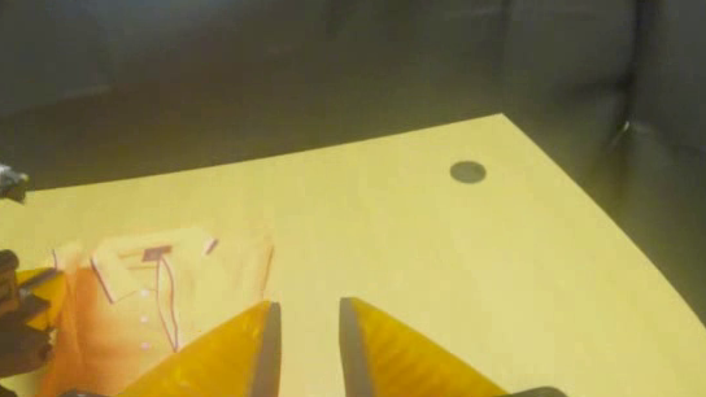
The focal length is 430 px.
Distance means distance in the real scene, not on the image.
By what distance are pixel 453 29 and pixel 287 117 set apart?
0.342 m

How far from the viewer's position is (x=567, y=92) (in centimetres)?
70.2

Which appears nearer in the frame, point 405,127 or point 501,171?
point 501,171

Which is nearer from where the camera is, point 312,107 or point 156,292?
point 156,292

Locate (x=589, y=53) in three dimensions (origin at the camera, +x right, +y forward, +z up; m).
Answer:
(0.451, 0.645, 0.277)

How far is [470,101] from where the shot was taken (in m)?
0.747

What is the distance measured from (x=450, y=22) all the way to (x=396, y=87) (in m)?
0.163

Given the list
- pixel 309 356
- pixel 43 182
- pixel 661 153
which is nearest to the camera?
pixel 309 356

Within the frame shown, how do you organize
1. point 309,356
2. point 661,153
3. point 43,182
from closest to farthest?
point 309,356
point 661,153
point 43,182

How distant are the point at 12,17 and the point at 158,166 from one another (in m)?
0.437

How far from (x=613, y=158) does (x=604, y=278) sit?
0.422m

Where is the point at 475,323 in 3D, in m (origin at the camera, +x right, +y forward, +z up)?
(0.132, 0.420, -0.156)

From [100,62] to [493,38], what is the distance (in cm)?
69.9

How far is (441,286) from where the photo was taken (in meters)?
0.467

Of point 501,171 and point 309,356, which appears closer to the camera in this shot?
point 309,356

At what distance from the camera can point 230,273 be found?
49.4 centimetres

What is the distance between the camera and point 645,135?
623 mm

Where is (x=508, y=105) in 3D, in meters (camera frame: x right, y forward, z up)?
(0.304, 0.751, 0.191)

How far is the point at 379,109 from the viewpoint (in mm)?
731

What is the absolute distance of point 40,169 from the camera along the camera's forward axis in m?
0.688

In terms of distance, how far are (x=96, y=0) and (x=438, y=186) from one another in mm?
646

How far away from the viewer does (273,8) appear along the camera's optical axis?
0.582m

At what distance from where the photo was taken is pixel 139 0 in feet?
1.740
